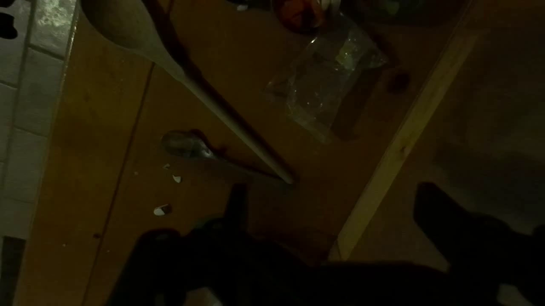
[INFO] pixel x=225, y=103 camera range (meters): 0.37
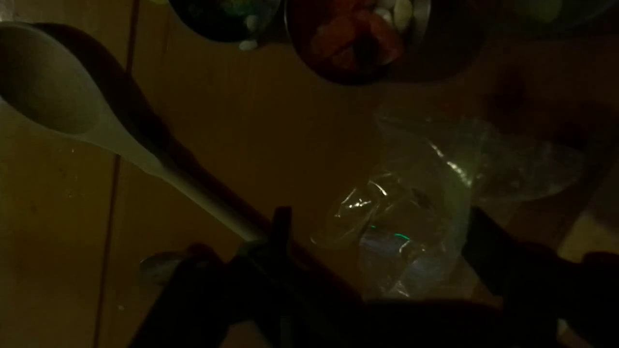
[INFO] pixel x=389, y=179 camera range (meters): 0.23
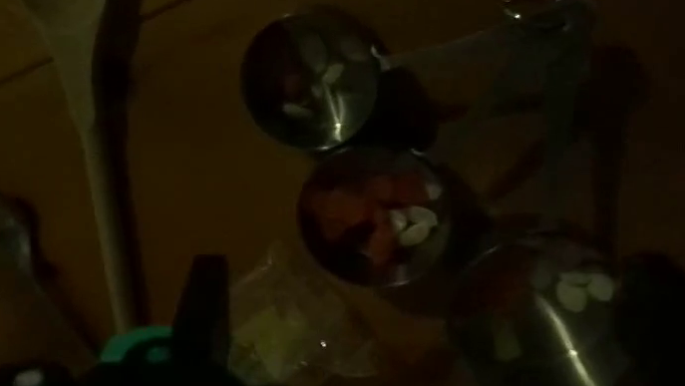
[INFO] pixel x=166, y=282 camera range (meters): 0.40
